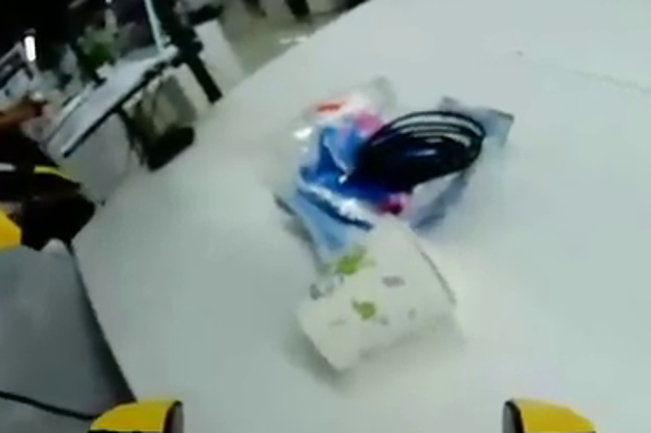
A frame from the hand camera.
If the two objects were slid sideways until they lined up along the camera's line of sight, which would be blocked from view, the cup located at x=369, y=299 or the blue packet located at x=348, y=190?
the blue packet
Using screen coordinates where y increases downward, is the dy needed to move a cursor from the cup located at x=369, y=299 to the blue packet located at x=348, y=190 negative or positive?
negative
